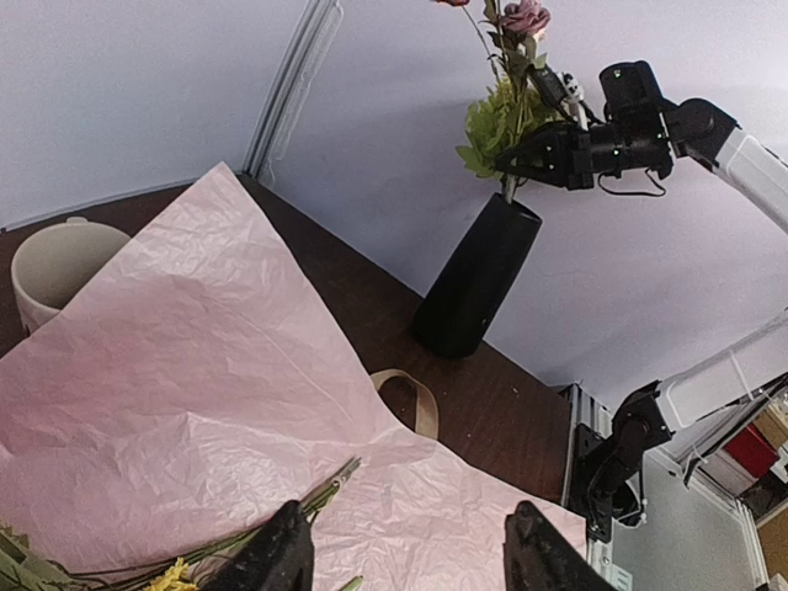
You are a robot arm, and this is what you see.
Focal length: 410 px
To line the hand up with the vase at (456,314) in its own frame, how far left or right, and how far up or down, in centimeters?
right 6.0cm and down 13.3cm
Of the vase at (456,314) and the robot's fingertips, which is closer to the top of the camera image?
the vase at (456,314)
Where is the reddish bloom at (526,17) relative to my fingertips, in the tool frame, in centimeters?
right 11.8cm, up 21.4cm and forward 36.3cm
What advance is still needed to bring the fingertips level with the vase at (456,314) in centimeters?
40.3cm
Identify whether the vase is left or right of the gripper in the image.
right
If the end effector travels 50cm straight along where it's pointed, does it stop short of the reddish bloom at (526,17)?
no
